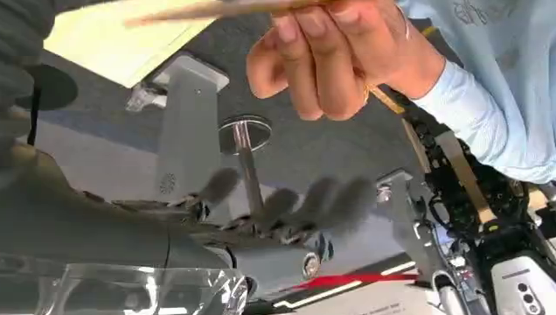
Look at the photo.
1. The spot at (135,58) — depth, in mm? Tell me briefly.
The camera is separated from the spot at (135,58) by 535mm.
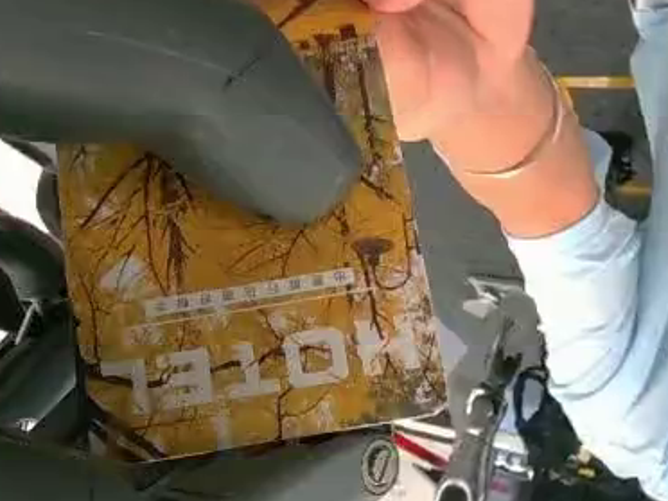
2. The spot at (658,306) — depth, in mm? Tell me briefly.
The camera is separated from the spot at (658,306) by 669mm.
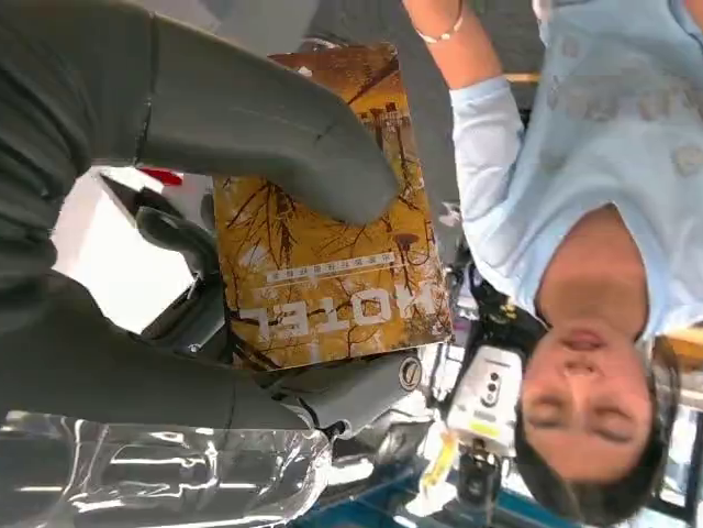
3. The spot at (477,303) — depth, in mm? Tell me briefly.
The camera is separated from the spot at (477,303) by 1919mm.
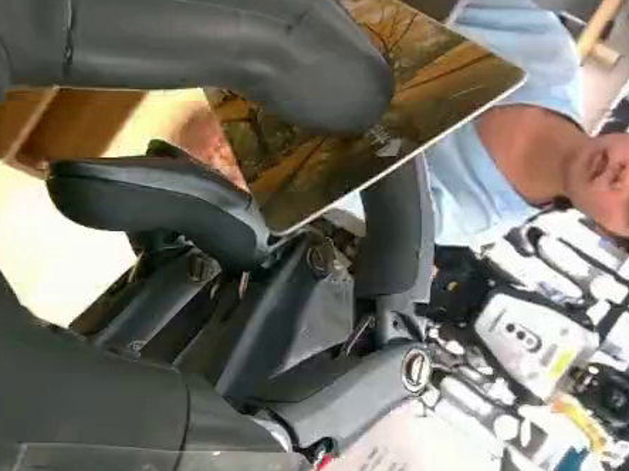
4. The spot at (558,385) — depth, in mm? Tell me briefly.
The camera is separated from the spot at (558,385) by 1955mm.
